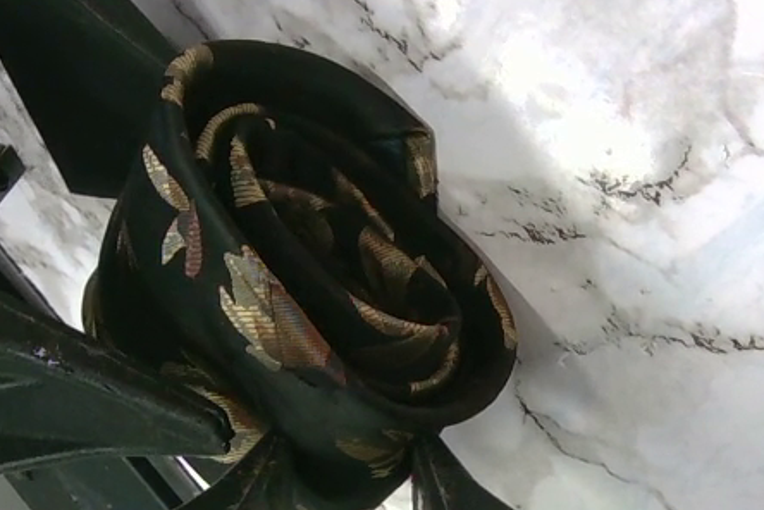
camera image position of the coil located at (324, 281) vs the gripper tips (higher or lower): higher
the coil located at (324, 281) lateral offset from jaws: 4 millimetres left
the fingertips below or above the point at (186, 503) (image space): above
